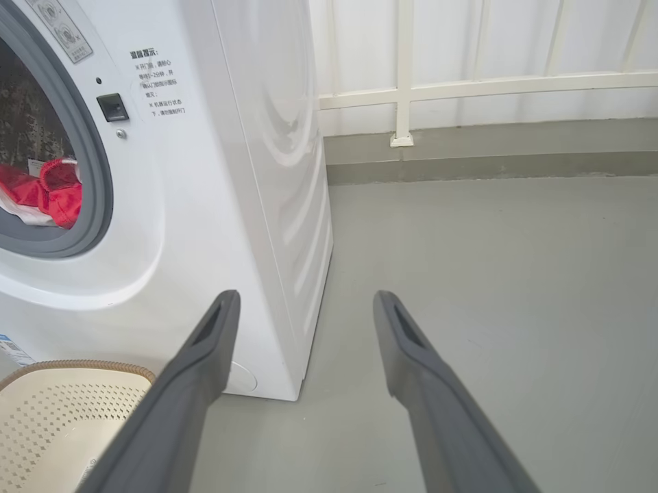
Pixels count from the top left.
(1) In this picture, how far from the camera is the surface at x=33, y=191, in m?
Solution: approx. 0.414 m
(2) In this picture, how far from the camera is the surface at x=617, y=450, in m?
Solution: approx. 0.424 m
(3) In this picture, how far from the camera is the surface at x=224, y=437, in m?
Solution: approx. 0.474 m
